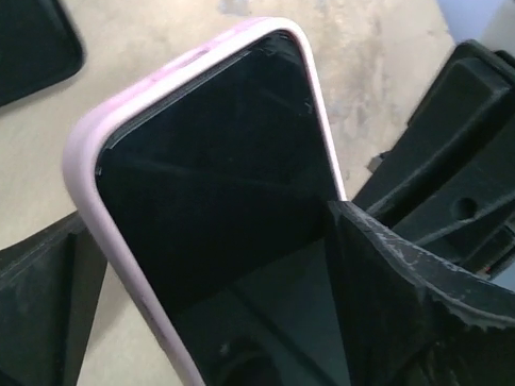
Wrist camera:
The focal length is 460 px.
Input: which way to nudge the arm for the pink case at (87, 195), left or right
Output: left
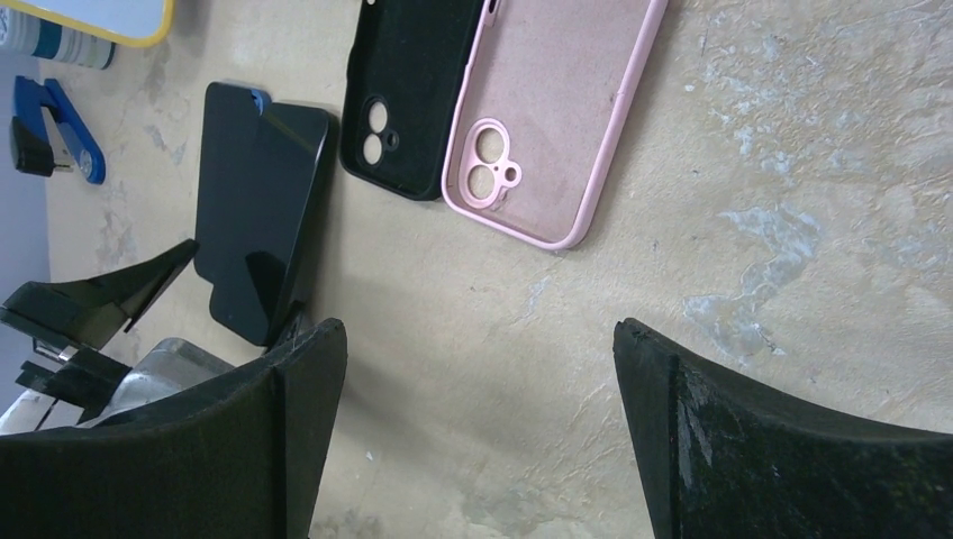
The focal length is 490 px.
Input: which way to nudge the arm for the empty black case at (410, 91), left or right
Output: left
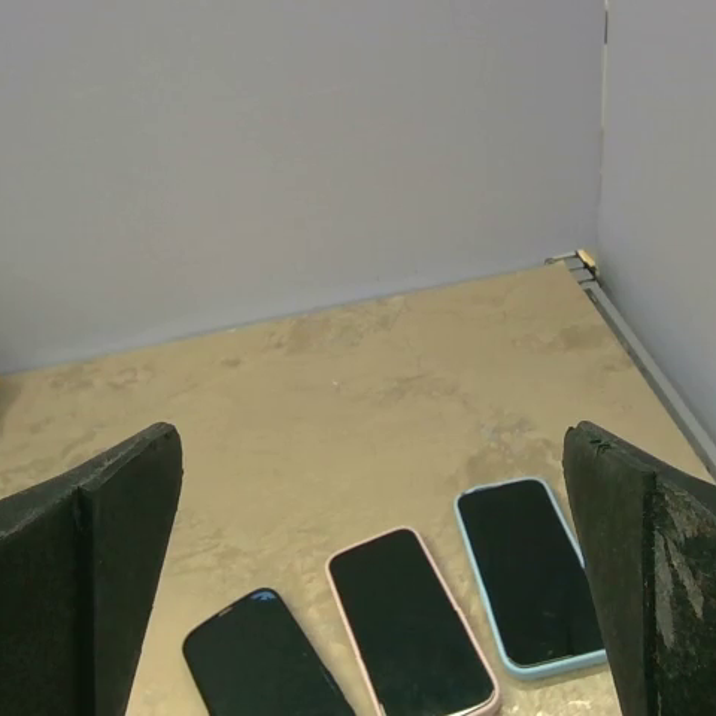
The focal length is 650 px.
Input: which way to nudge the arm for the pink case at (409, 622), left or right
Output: right
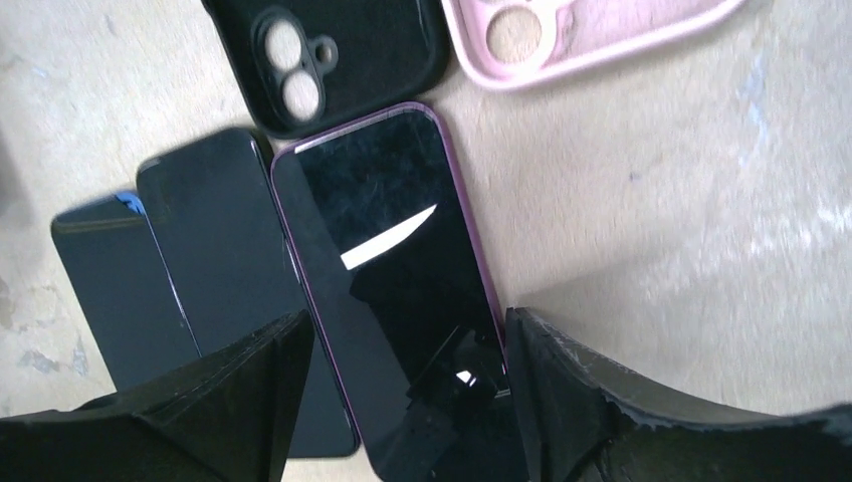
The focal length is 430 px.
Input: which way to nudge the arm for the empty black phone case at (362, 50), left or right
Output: left
